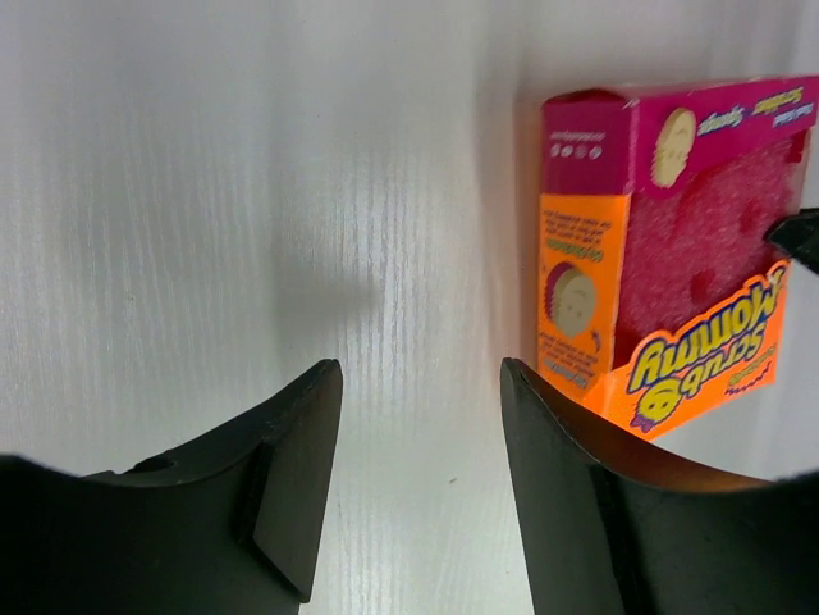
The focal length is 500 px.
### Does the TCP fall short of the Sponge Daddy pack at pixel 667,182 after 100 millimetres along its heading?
no

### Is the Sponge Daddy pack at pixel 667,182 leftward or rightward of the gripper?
right

